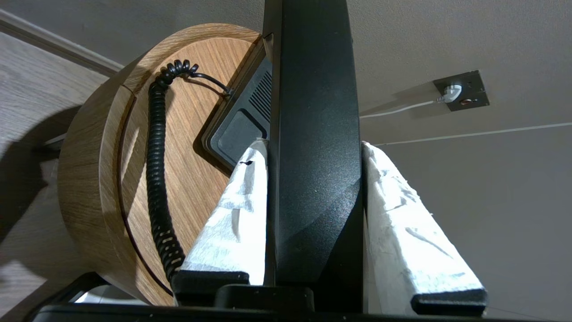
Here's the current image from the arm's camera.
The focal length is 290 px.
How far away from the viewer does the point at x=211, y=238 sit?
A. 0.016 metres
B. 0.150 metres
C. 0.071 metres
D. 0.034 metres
C

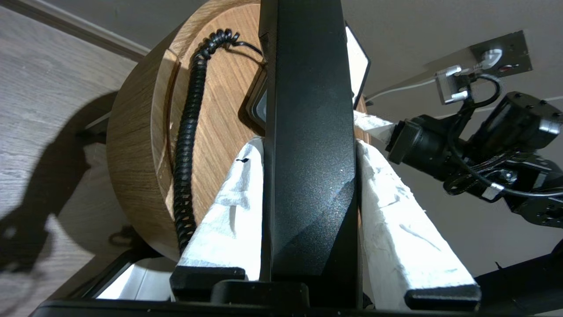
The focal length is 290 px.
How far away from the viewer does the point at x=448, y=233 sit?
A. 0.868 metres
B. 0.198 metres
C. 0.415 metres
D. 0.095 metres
A

